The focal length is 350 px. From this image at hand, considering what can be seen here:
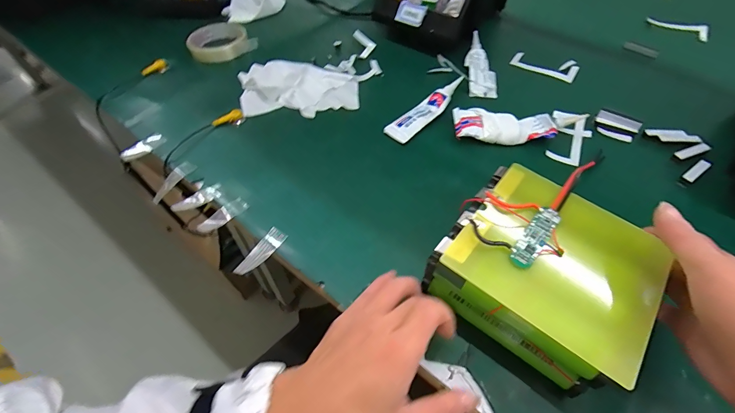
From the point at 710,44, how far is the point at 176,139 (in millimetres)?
878

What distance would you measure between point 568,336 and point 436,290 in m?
0.103

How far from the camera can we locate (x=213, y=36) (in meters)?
0.618

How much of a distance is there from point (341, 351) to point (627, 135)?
0.465m

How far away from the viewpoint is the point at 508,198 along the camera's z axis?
0.997ft

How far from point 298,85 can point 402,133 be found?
0.183 m

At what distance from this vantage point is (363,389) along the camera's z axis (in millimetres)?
227

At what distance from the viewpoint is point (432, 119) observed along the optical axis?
18.66 inches

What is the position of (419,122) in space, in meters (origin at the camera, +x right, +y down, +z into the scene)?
(0.070, -0.113, 0.469)

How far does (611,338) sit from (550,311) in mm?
40

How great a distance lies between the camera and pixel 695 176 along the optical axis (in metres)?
0.406

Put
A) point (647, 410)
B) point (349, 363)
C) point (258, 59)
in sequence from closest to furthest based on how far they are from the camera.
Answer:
point (349, 363)
point (647, 410)
point (258, 59)

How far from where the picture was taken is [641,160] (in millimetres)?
435

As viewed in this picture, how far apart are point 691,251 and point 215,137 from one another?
1.623 feet

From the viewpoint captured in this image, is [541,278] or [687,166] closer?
[541,278]

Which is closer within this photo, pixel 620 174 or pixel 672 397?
pixel 672 397

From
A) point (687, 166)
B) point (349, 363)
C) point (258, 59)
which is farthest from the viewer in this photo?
point (258, 59)

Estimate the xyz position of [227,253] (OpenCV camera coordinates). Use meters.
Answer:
(-0.370, 0.123, 0.915)

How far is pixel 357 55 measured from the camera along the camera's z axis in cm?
56.9

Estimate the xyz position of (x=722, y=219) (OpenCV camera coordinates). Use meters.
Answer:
(0.386, 0.015, 0.377)

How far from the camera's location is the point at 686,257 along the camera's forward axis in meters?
0.231

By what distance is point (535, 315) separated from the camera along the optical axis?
250 millimetres

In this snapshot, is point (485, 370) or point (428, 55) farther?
point (428, 55)
